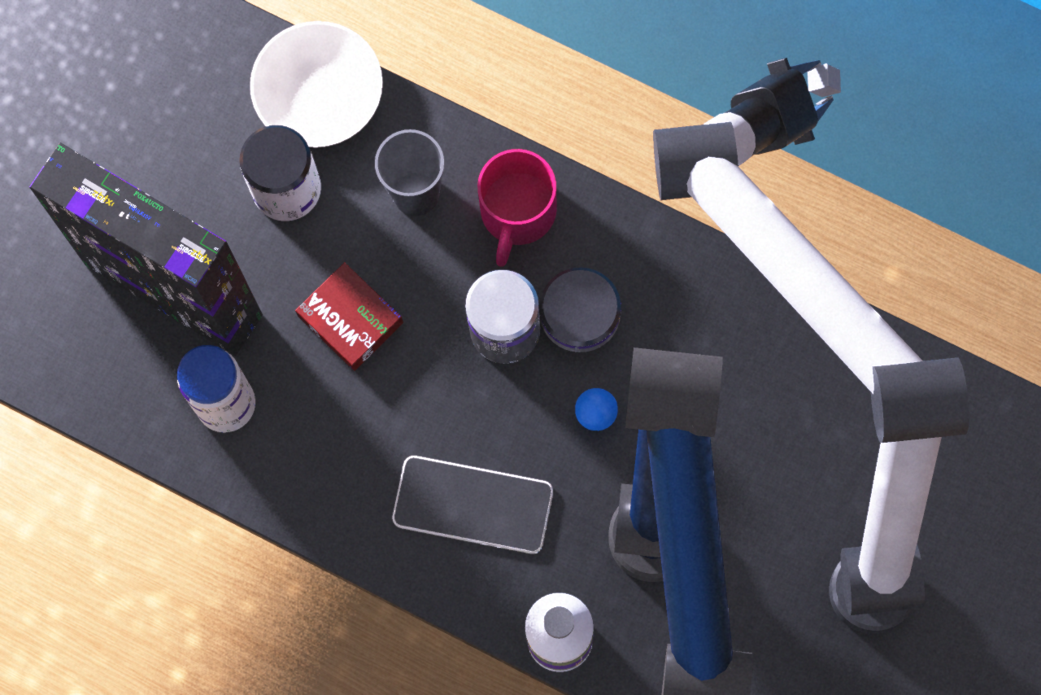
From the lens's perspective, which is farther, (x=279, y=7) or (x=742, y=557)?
(x=279, y=7)

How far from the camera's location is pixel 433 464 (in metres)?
2.651

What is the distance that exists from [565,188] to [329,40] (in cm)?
30.2

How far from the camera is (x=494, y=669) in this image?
3.221 m

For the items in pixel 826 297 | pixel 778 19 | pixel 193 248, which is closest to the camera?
pixel 826 297

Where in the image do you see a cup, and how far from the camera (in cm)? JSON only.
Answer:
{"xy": [411, 170], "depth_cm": 272.2}

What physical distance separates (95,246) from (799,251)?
72.9 centimetres

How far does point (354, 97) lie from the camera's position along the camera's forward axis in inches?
108.26

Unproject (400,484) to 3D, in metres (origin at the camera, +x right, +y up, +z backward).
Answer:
(-0.124, -0.142, -2.647)

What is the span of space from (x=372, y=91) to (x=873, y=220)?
0.878 m

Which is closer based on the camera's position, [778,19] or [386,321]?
[386,321]

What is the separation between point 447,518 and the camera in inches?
103.82

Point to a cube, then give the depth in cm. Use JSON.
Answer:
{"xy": [824, 80], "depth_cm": 255.6}

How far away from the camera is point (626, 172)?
132.65 inches

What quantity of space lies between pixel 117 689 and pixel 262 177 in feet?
2.924

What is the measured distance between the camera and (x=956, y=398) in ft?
7.009

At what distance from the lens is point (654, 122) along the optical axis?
11.105ft

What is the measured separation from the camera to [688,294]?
2695 mm

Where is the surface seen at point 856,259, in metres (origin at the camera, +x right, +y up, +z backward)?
(0.439, 0.115, -3.335)
